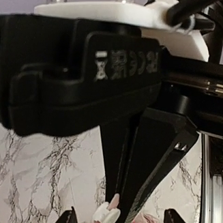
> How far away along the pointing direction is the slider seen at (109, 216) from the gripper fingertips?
0.6 inches
